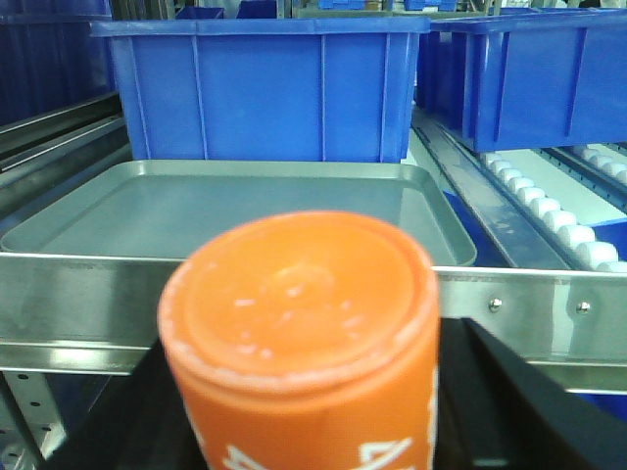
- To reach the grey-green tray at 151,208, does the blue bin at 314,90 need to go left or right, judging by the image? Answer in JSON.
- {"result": "left"}
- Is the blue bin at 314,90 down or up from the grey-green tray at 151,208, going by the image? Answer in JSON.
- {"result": "up"}
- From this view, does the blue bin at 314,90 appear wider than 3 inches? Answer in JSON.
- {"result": true}
